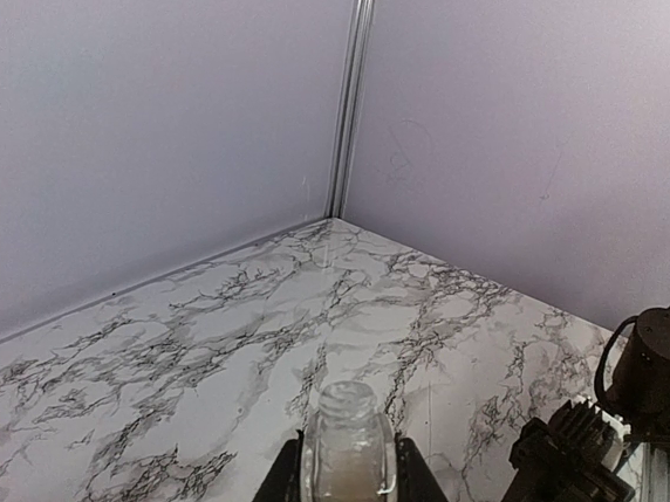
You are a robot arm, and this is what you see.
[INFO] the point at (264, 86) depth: 64.9 cm
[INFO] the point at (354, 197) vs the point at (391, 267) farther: the point at (354, 197)
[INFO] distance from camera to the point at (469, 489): 31.2 cm
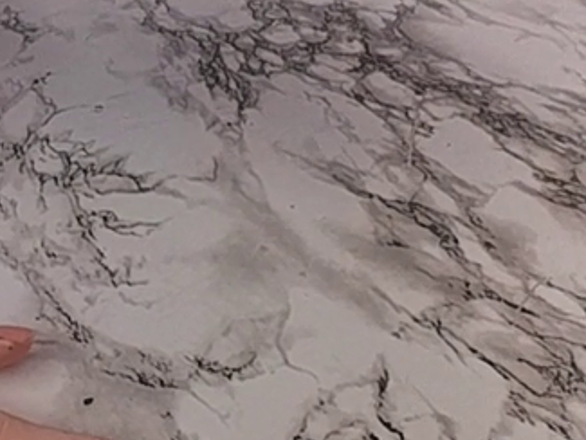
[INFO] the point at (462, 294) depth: 21.2 cm
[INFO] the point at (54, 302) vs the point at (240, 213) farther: the point at (240, 213)
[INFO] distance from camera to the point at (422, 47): 37.0 cm
